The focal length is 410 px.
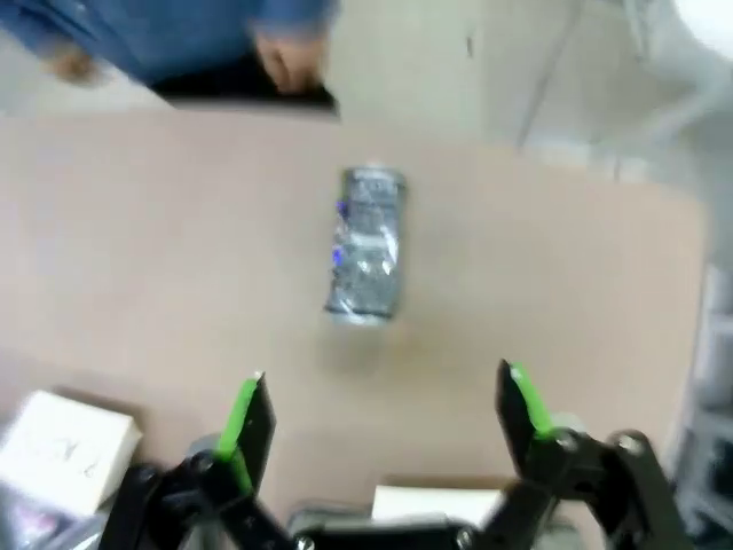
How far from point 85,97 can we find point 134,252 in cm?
123.9

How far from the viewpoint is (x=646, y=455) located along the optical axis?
0.083 metres

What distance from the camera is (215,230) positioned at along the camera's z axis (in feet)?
1.094

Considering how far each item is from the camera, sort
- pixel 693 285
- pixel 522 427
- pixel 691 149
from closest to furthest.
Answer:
1. pixel 522 427
2. pixel 693 285
3. pixel 691 149

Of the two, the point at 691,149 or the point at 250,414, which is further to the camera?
the point at 691,149

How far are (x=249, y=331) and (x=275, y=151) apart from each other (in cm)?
15.1

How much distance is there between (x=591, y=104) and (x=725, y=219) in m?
0.683

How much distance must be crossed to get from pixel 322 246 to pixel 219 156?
0.122 meters

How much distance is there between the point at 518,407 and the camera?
0.119m

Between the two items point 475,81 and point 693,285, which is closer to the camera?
point 693,285

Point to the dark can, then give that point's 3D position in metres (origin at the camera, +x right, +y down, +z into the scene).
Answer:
(367, 243), at (0.000, -0.027, 0.287)

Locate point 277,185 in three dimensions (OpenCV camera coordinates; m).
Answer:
(-0.073, -0.080, 0.332)

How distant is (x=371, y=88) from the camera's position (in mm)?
1146

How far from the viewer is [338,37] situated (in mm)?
1143

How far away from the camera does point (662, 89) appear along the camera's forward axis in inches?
43.80

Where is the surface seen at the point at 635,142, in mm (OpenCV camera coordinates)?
(883, -461, 1125)

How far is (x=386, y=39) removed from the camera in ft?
3.743

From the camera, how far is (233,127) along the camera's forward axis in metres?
0.334
